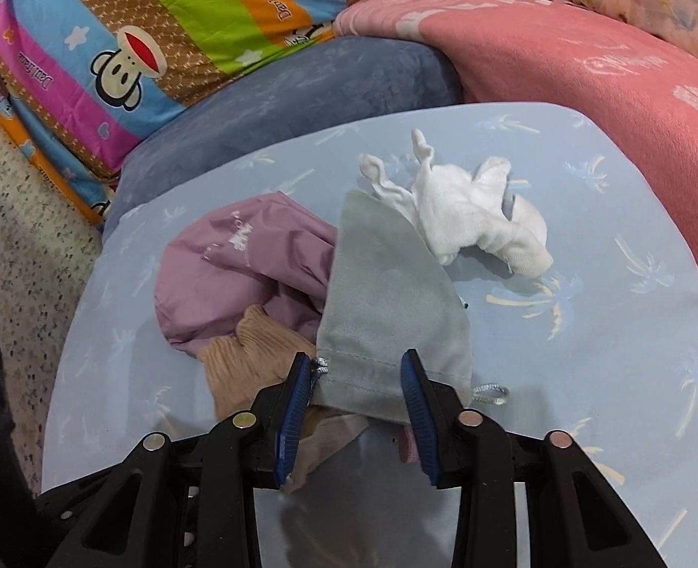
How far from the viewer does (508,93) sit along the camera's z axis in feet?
1.08

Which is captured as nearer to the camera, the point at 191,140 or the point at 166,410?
the point at 166,410

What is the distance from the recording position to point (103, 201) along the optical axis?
2.170 feet

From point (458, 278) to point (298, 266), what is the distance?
87 mm

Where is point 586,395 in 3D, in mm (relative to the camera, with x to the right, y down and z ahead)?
(113, 53, 107)

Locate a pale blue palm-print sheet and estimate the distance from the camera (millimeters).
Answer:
(577, 351), 119 millimeters

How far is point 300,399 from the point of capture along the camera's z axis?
91 millimetres

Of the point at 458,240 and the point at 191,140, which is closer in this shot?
the point at 458,240

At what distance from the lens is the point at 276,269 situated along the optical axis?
5.09 inches

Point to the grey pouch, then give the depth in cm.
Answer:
[388,292], 11.7 cm

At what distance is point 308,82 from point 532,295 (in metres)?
0.51

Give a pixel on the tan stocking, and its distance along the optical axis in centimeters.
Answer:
(250, 356), 14.1 centimeters

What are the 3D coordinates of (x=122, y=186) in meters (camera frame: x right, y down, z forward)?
(-0.466, -0.200, 0.483)

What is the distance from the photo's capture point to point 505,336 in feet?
0.45

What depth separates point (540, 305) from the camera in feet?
0.45

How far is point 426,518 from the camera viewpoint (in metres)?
0.10

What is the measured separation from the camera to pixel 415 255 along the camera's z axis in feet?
0.42

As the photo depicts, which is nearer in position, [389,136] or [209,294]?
[209,294]

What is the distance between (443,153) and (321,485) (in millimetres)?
239

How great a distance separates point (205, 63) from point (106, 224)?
45.2 centimetres

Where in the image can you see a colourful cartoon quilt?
[130, 53]
